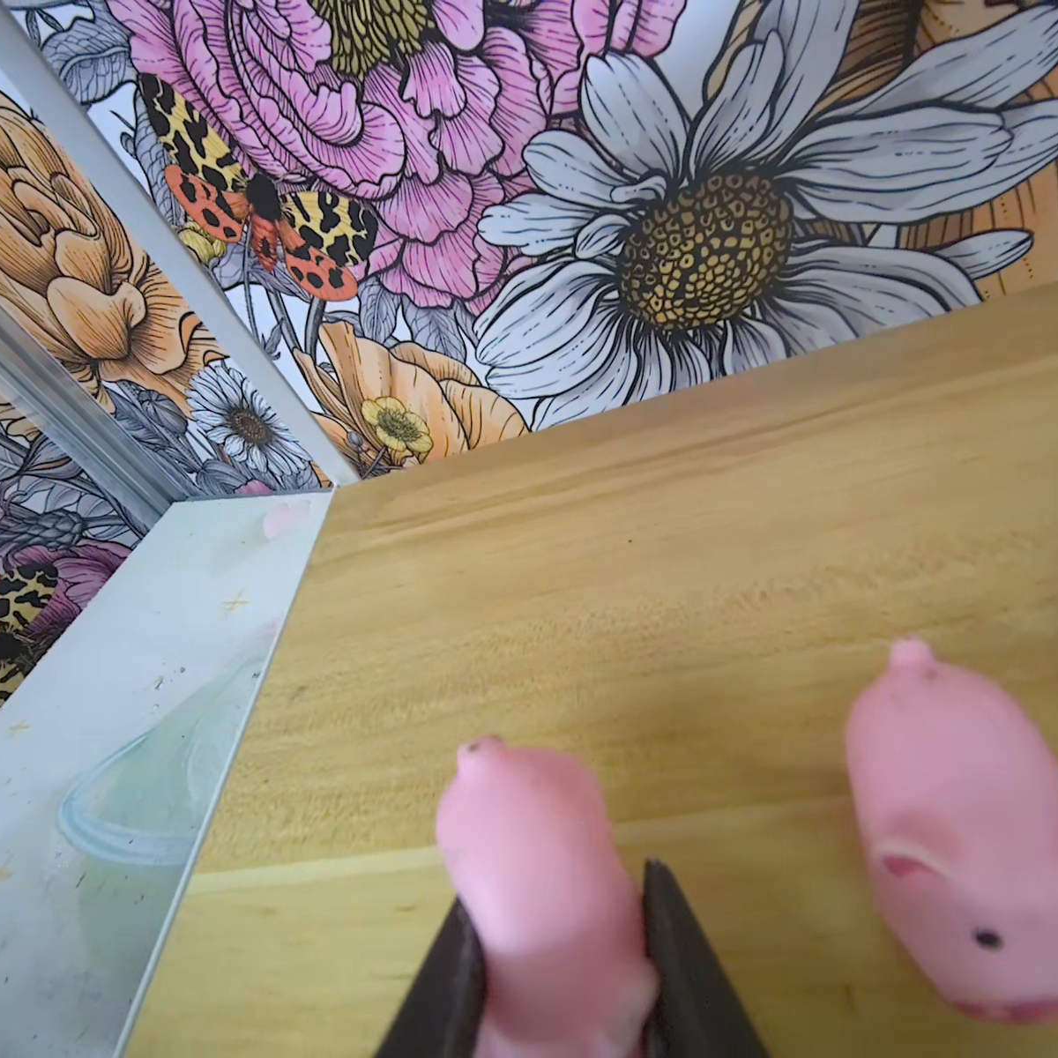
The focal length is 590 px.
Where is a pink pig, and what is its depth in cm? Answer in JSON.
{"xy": [992, 865], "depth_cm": 7.8}
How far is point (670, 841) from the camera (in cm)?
11.8
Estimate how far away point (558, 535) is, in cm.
18.3
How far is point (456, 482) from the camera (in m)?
0.218
